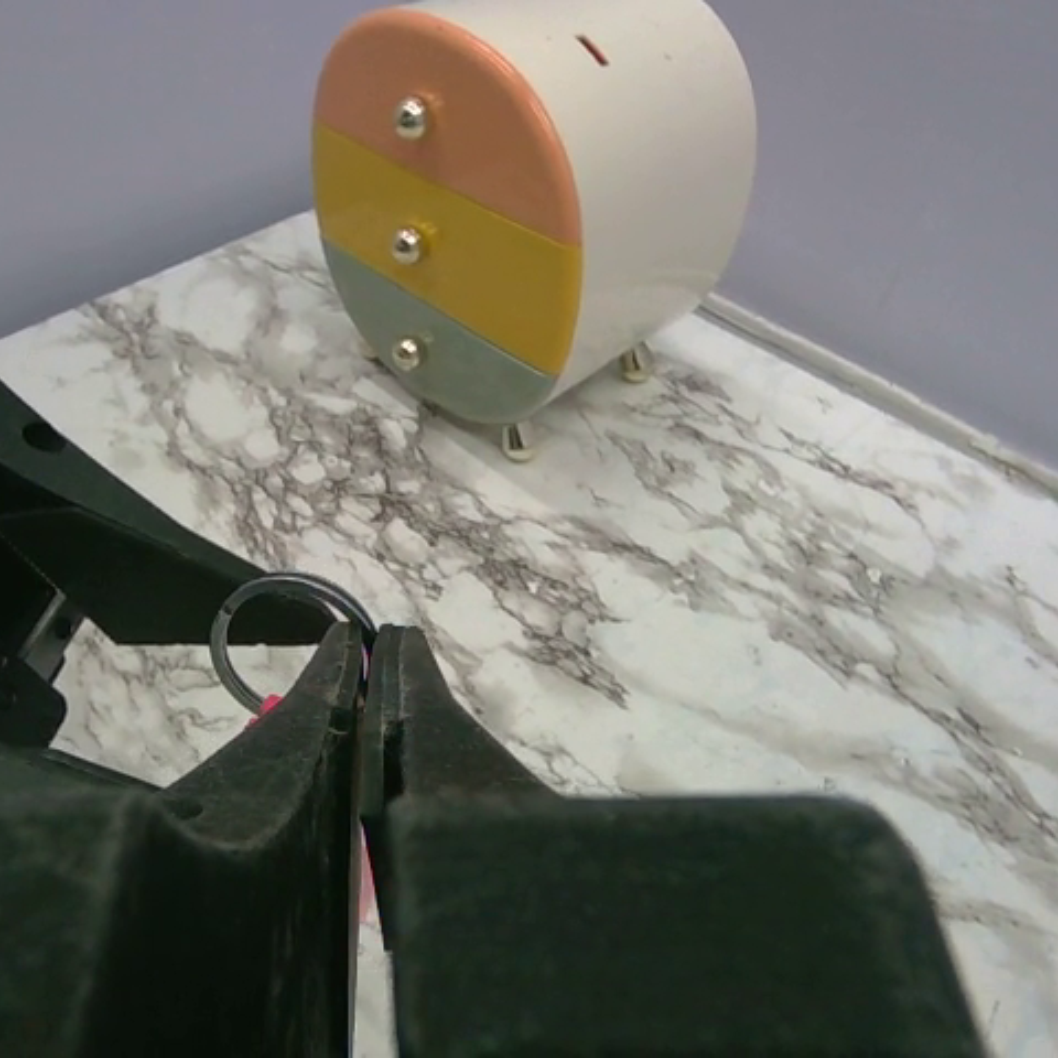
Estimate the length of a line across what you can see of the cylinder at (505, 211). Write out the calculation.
Real span: about 27.0 cm
Opposite edges: (318, 211), (743, 211)
Span in pixels = 743 - 318 = 425 px
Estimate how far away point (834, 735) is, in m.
0.45
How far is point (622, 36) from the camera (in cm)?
45.6
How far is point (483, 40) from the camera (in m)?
0.42
